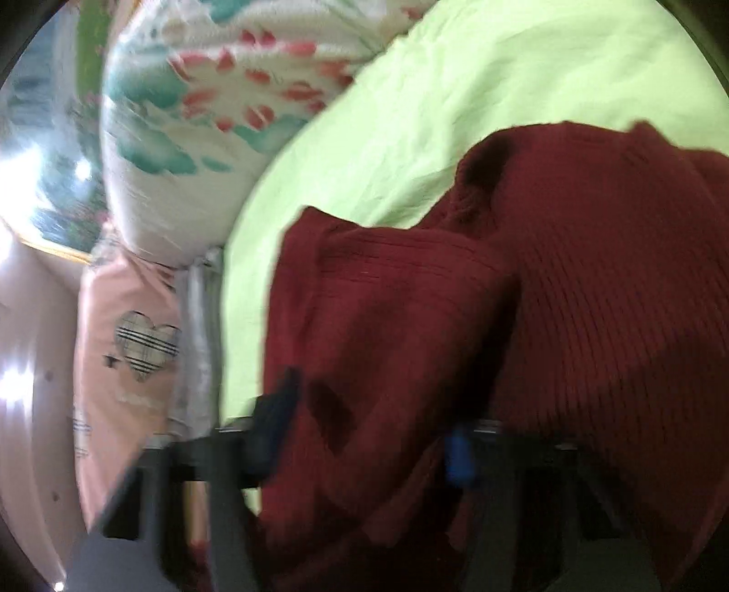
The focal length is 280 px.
> Identify the one closer to the camera: the surface at (x=411, y=179) or the surface at (x=242, y=193).
surface at (x=411, y=179)
> How far would I have to move to get from the surface at (x=142, y=435) to the surface at (x=315, y=204) in a straight line in mm? Number only.
702
> Check which of the surface at (x=142, y=435) and the surface at (x=503, y=276) is farther from the camera.
surface at (x=142, y=435)
> Seen from the camera, which is farther off, the surface at (x=315, y=204) or the surface at (x=167, y=289)?
surface at (x=167, y=289)
> What distance is the surface at (x=200, y=238) from the camera at in mm? Number only.
545
